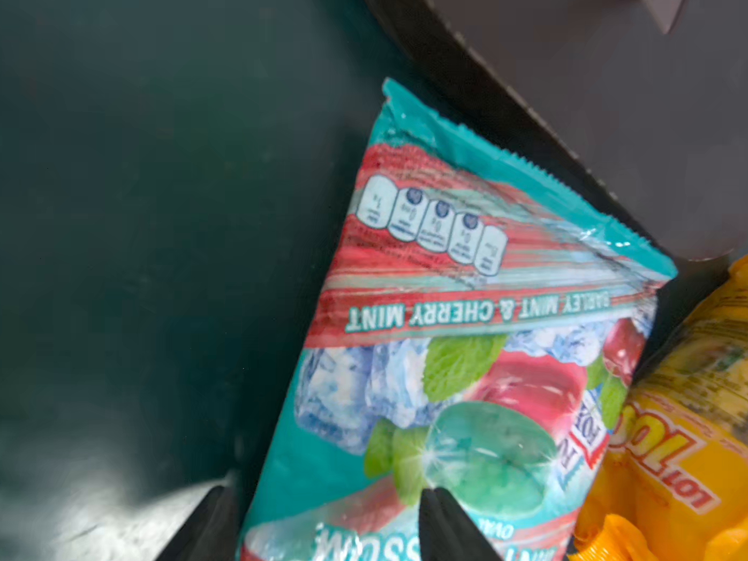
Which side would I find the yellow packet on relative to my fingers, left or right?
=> right
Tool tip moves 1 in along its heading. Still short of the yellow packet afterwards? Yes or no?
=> no
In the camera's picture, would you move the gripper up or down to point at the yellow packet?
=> down
